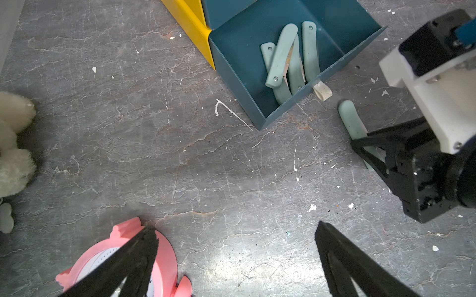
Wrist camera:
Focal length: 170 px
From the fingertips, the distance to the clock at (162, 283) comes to 0.141 metres.
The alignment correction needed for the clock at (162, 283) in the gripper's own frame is 0.078 metres left and 0.113 metres down.
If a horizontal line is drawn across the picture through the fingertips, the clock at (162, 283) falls below it.
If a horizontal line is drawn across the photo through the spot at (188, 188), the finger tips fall below it.
